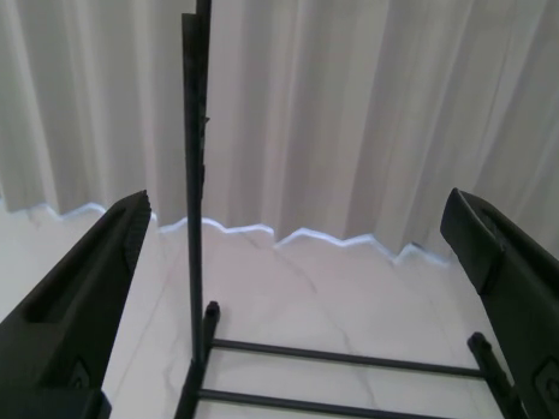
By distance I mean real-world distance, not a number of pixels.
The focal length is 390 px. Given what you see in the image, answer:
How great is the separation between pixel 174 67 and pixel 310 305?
2.668 feet

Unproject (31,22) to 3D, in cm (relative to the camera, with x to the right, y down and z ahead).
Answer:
(-71.8, -54.5, 109.7)

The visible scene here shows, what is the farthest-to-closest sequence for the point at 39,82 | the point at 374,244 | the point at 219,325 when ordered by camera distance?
the point at 374,244 → the point at 39,82 → the point at 219,325

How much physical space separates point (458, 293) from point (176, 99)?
1.090 meters

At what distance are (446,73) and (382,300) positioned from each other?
0.686 metres

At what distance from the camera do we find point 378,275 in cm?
129.5

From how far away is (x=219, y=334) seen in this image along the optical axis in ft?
3.263

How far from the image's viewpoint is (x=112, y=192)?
1376 mm

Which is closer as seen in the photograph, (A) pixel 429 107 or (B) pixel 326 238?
(A) pixel 429 107

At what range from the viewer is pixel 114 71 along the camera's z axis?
118.6 cm

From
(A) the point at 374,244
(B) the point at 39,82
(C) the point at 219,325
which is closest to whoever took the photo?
(C) the point at 219,325

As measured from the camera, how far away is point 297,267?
128.3 cm

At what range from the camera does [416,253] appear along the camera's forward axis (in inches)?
55.83

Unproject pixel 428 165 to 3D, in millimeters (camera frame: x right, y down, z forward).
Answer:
(475, -141, 1255)

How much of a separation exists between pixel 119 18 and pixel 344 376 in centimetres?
115.3

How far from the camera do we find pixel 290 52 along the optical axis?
113.3 centimetres

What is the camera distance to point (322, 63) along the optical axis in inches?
45.45

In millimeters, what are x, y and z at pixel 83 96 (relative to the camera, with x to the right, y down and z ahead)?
(-635, -366, 1236)

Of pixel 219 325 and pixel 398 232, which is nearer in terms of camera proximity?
pixel 219 325

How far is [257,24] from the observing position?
110.8 centimetres

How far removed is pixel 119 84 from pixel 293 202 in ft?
2.243

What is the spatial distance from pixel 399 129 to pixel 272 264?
59.4 cm
